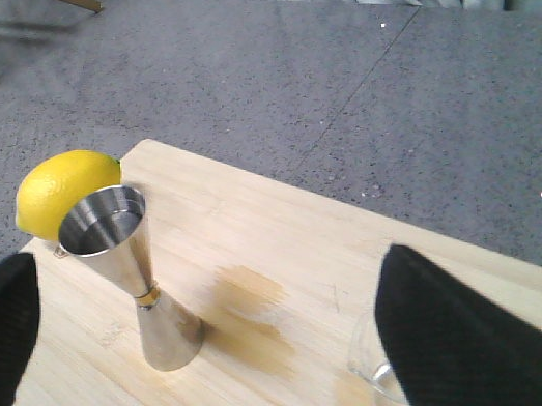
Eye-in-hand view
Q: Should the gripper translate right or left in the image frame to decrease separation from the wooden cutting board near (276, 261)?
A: right
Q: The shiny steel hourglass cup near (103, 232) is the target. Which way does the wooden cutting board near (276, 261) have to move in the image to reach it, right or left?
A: left
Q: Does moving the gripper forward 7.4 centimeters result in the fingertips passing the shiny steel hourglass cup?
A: no
